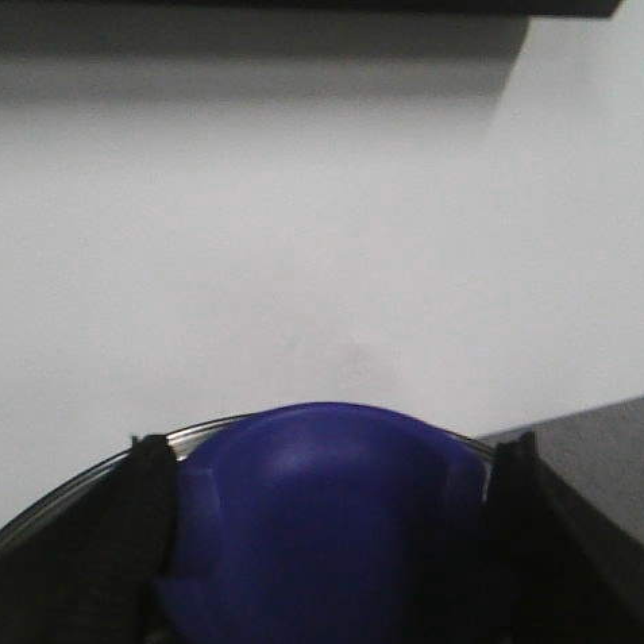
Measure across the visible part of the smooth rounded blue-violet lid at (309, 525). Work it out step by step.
Actual size ≈ 4.9 cm
Opposite edges: (178, 525), (478, 525)
Size in pixels = 478 - 178 = 300 px
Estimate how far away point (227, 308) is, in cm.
39.2
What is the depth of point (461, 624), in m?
0.098
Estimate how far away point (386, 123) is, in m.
0.387
